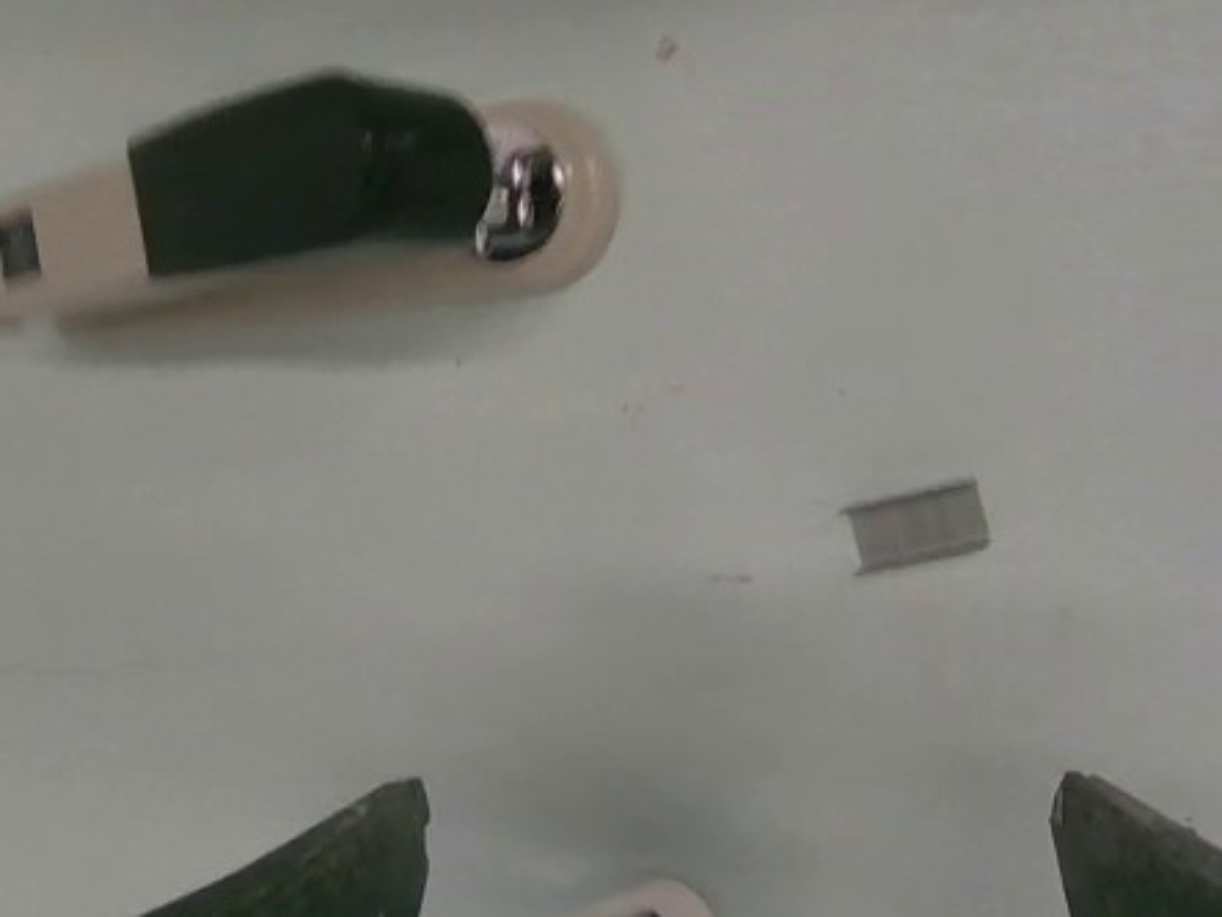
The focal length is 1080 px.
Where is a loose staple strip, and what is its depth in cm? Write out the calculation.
Pixel: (917, 527)
Edges: (858, 540), (984, 512)
Apparent size = sqrt((984 - 858)**2 + (540 - 512)**2) = 129 px
True size ~ 2.6 cm
Depth = focal length * true size / apparent size = 1080 * 2.6 / 129 = 21.8 cm
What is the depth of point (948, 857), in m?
0.230
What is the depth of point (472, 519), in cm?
24.8
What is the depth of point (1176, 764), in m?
0.106
